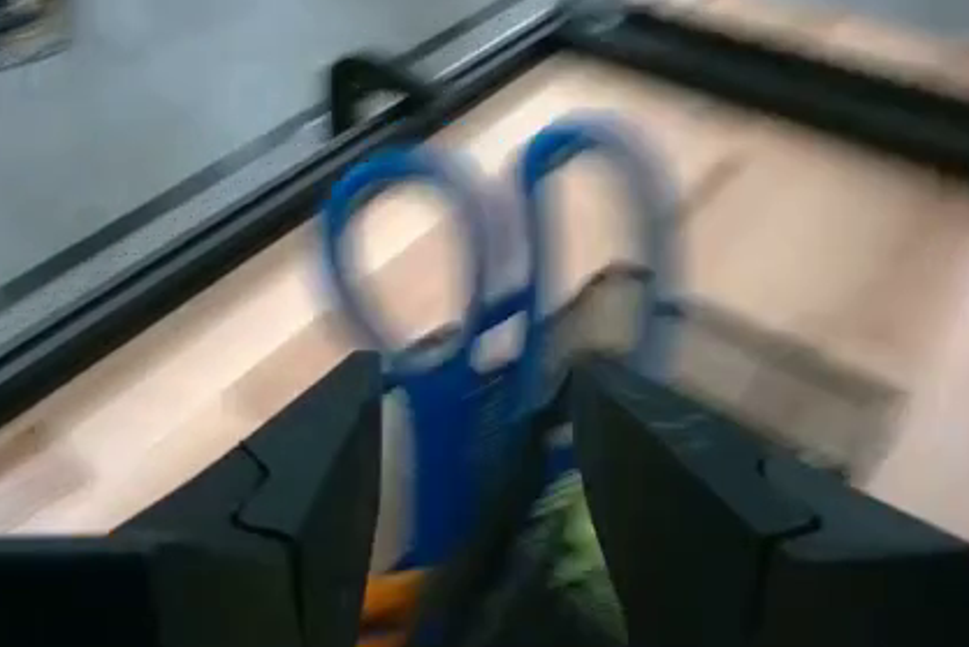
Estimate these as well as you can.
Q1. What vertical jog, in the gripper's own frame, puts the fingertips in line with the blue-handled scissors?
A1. 23 mm down

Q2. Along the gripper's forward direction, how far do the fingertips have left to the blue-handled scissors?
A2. 38 mm

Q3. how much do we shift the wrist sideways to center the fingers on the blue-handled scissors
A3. 3 mm to the left

